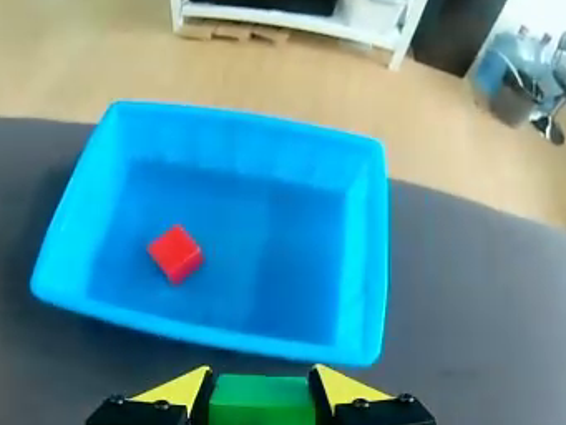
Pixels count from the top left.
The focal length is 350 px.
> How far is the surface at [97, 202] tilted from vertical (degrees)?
0
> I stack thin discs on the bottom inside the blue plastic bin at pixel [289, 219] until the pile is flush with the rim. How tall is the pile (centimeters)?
7
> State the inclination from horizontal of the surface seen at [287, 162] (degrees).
86
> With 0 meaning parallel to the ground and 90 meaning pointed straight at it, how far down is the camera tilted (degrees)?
60
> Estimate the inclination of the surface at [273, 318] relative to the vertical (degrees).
89
